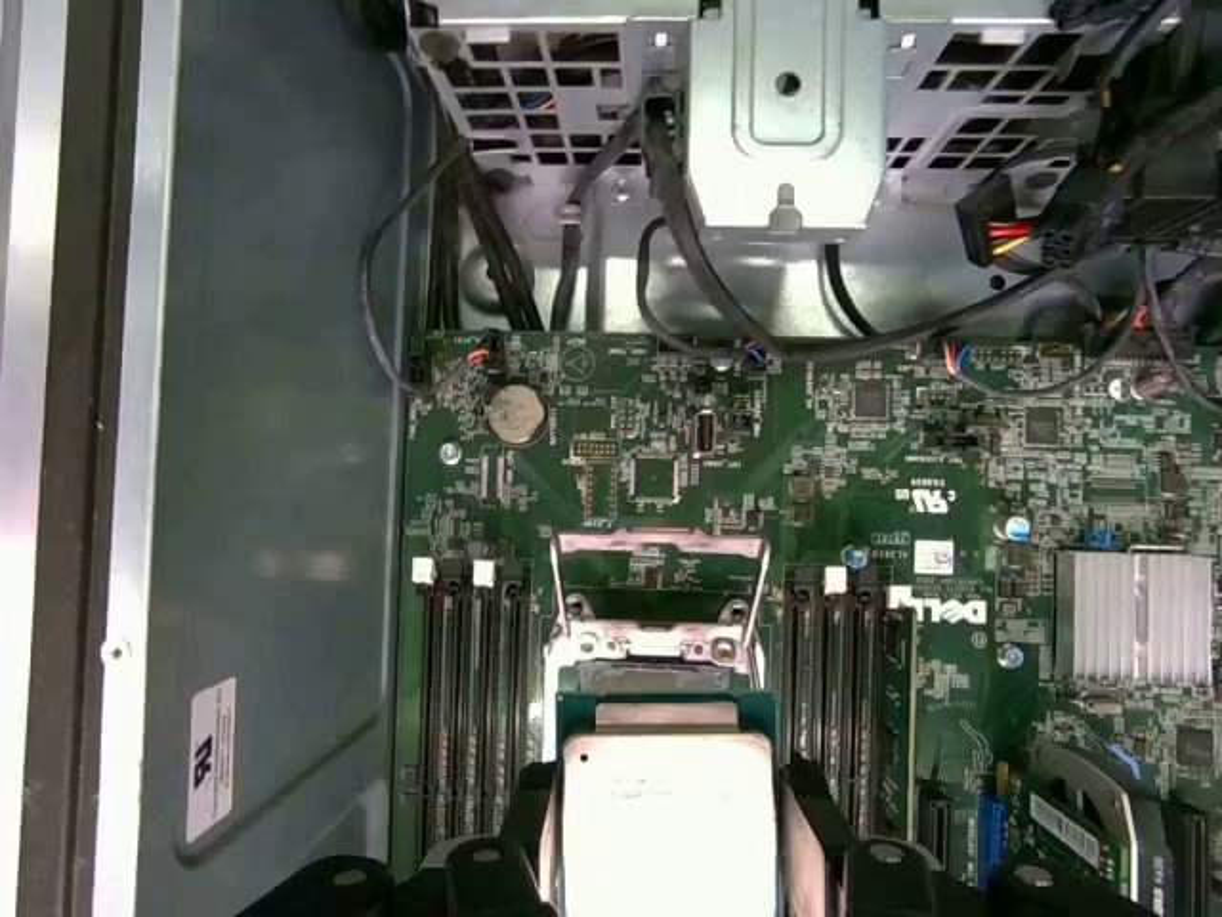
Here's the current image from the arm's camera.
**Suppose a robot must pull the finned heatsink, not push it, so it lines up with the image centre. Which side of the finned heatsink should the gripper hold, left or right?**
left

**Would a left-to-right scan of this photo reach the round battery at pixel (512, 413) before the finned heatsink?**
yes

